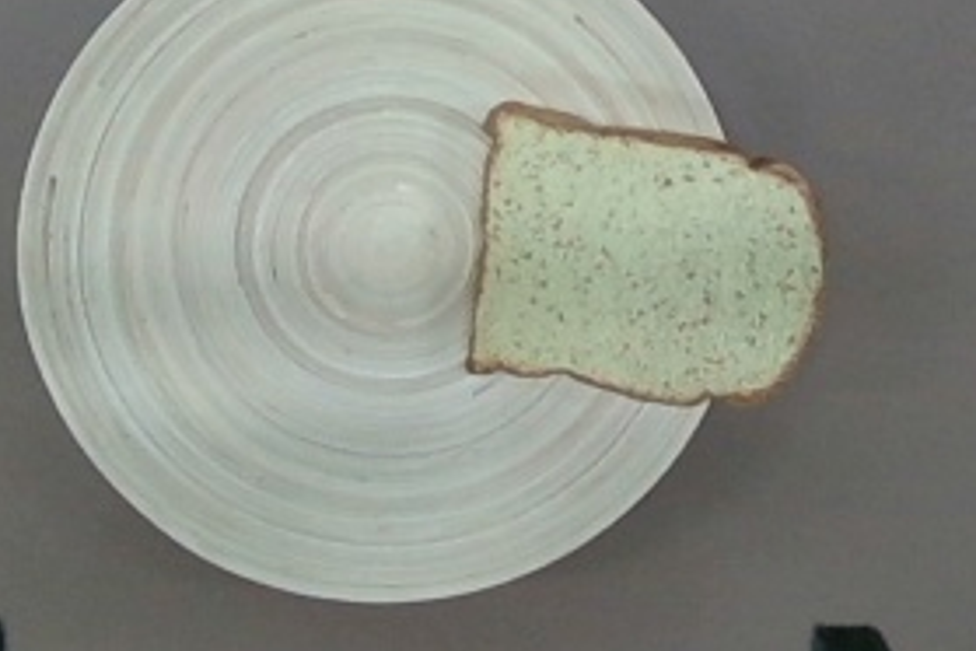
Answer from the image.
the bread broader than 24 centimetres no
